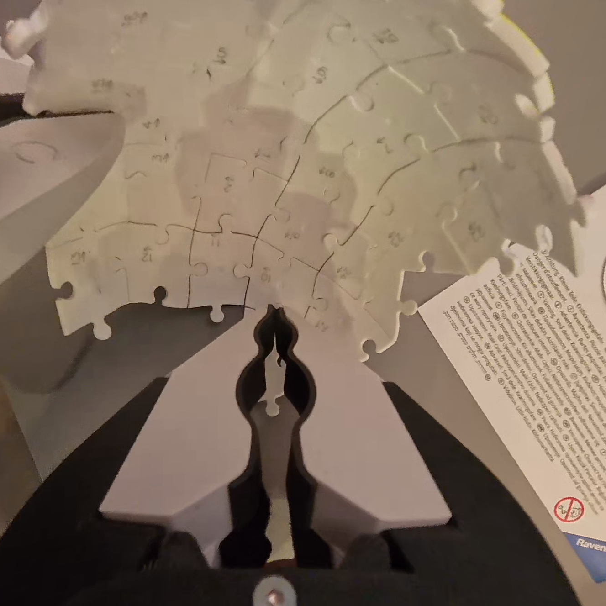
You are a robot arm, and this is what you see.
The distance between the lens and the instruction leaflet at pixel 594,383 is 162 millimeters.
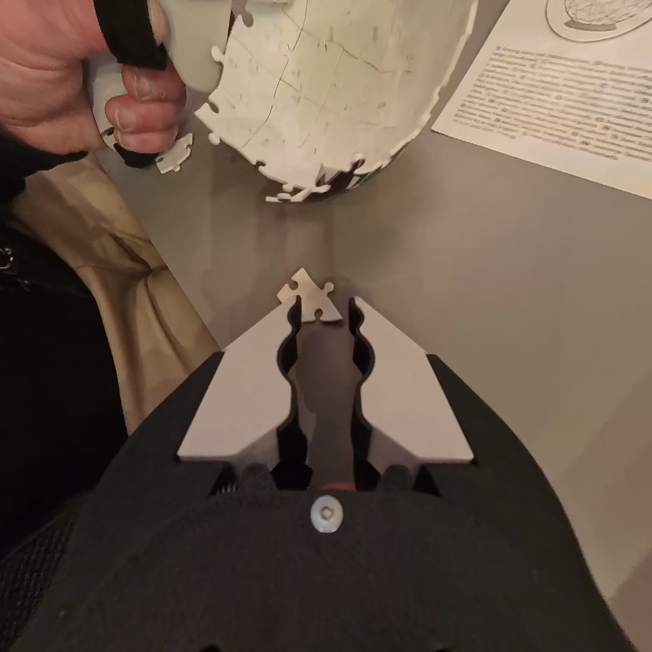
The distance between the lens and the instruction sheet at pixel 564,88 is 140 millimeters.
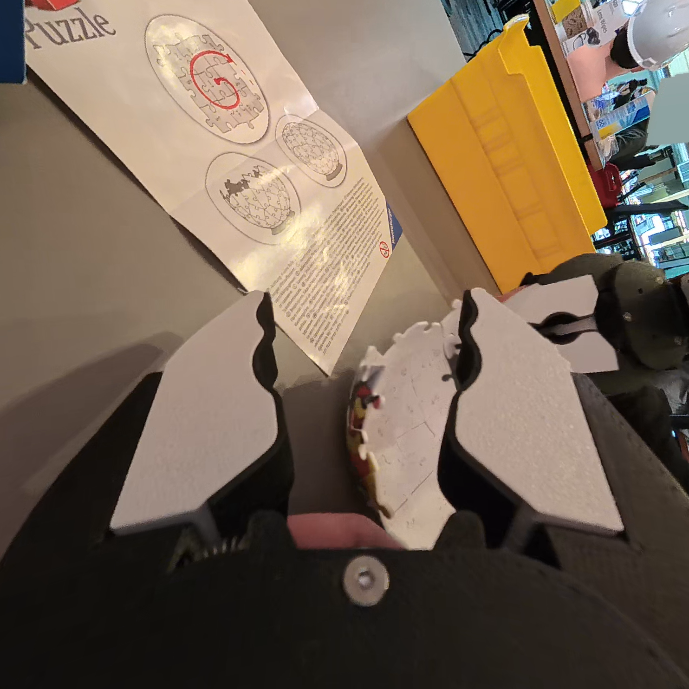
The distance between the lens and the yellow bin at pixel 510,155 is 309 millimeters.
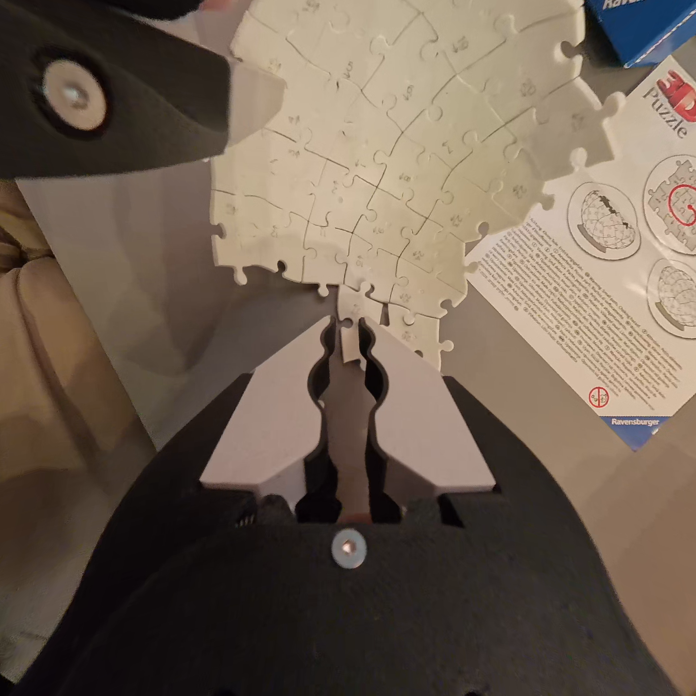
The distance between the lens and pixel 324,232 is 139 millimeters.
